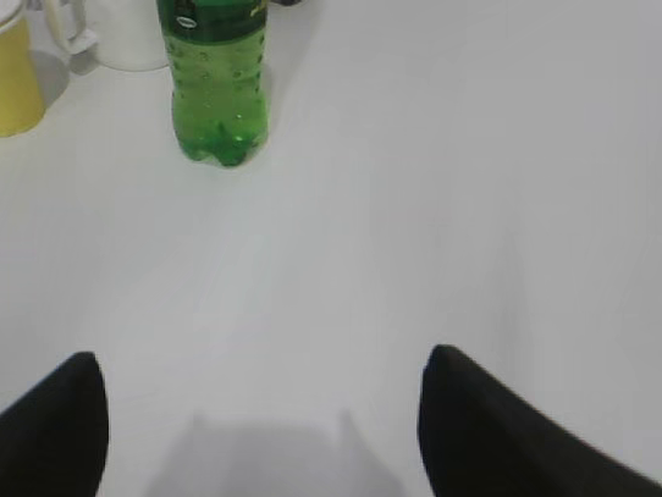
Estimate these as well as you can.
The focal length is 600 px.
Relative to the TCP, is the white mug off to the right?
Nope
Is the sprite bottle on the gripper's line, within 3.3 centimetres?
Nope
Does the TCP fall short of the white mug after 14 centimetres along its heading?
Yep
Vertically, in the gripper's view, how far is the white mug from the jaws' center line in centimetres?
Up: 5.2 centimetres
